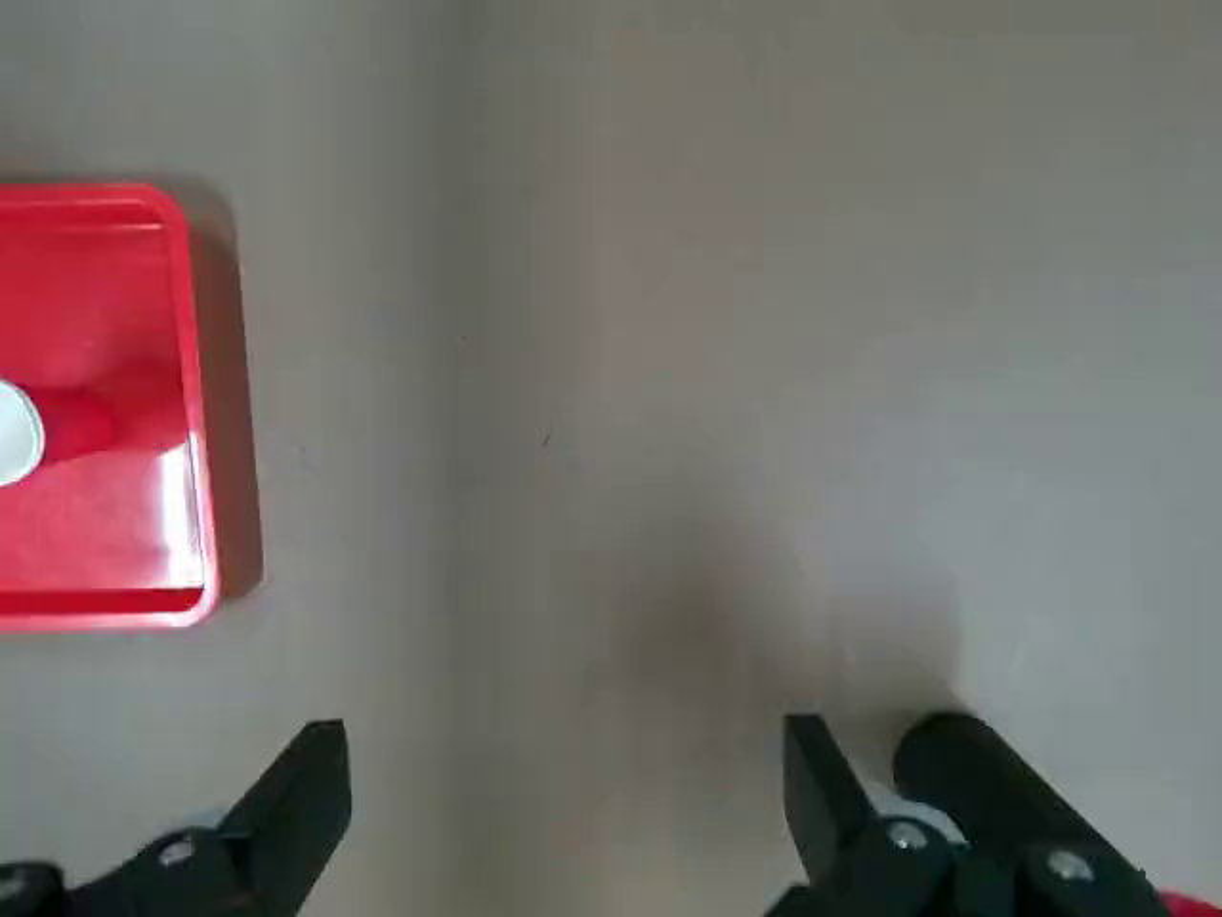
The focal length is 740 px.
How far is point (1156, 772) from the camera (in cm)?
60.5
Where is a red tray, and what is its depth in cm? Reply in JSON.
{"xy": [107, 539], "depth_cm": 58.8}
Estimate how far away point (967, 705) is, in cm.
60.0
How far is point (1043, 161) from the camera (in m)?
0.54
